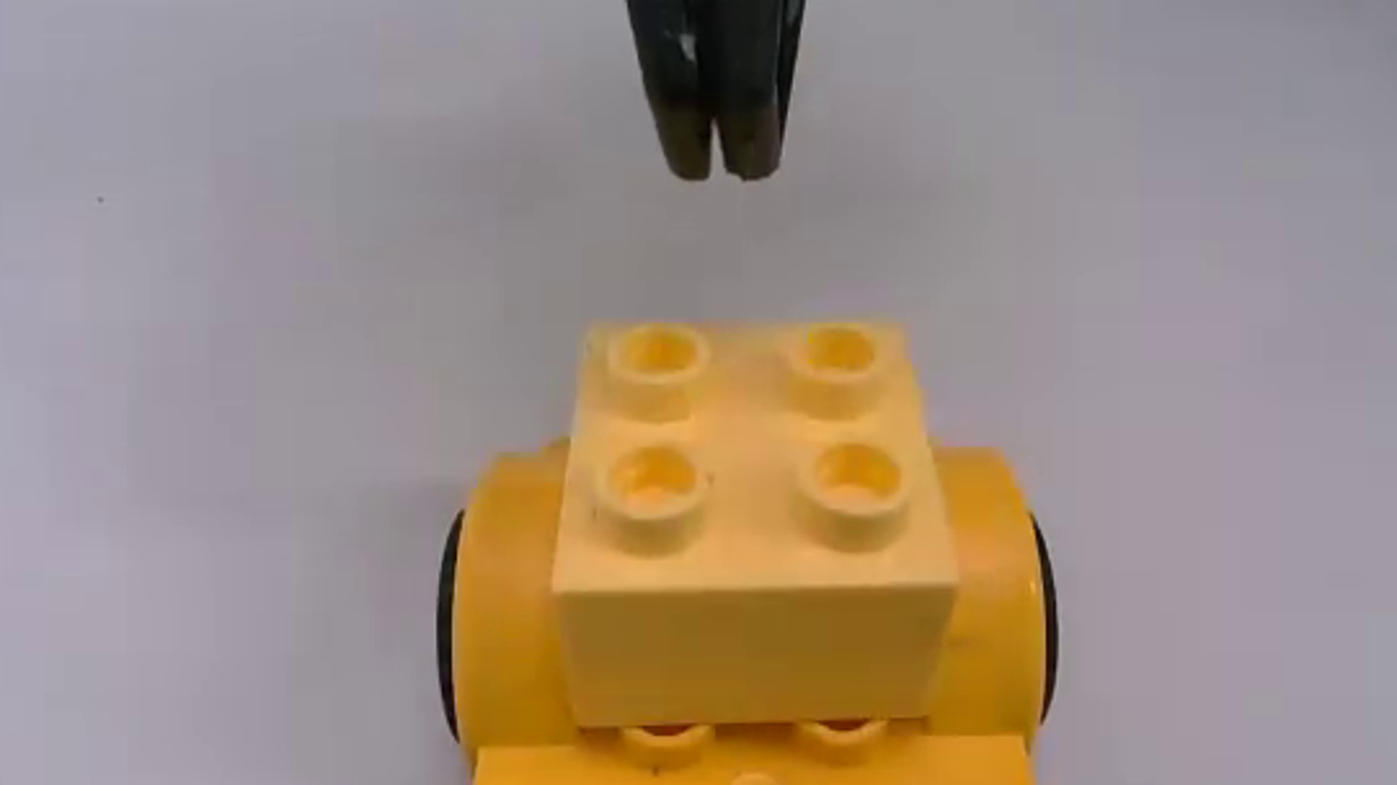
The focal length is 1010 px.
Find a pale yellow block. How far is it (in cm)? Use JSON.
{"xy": [760, 649], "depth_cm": 8.5}
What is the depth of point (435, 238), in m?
0.182
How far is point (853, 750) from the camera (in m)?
0.092
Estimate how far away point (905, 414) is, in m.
0.095
